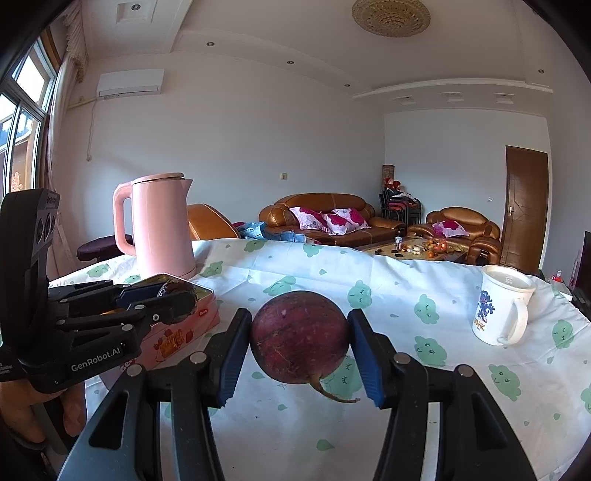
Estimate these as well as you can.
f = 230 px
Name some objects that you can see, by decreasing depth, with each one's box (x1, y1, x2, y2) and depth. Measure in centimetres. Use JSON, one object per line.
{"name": "pink and white pillow", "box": [332, 208, 369, 231], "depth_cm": 310.4}
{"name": "pink and white pillow", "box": [433, 220, 469, 238], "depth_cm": 276.4}
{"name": "pink and white pillow", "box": [322, 213, 357, 235], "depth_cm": 276.4}
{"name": "brown leather sofa", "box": [259, 193, 405, 248], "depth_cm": 263.6}
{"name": "pink and white pillow", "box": [289, 207, 331, 234], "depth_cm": 256.5}
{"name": "brown leather sofa", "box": [408, 207, 501, 265], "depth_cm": 256.3}
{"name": "wooden coffee table", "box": [356, 237, 468, 263], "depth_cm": 189.7}
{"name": "brown leather armchair", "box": [187, 204, 240, 240], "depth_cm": 137.3}
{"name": "pink electric kettle", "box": [113, 172, 196, 279], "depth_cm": 39.3}

